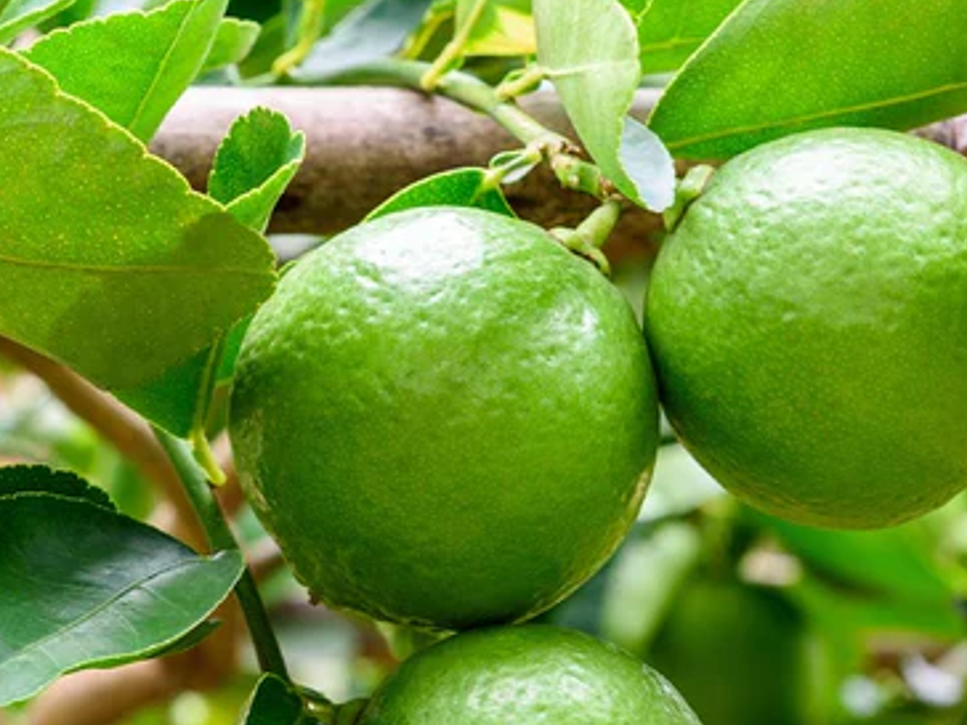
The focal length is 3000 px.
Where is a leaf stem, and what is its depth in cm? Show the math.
Pixel: (227, 543)
Edge pixels: (160, 428), (285, 678)
Span in the image = √((285 − 160)² + (678 − 428)²) = 280 px
Physical span ≈ 3.3 cm
Distance = focal length × physical span ÷ span in the image = 3000 × 3.3 ÷ 280 = 35.4 cm
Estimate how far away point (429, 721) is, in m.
0.337
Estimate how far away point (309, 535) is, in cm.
34.3
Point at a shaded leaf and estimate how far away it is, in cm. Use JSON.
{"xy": [59, 596], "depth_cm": 33.4}
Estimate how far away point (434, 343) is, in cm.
33.1
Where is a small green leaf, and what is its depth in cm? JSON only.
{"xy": [596, 57], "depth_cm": 32.4}
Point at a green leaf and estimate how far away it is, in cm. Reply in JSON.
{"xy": [46, 195], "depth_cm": 31.4}
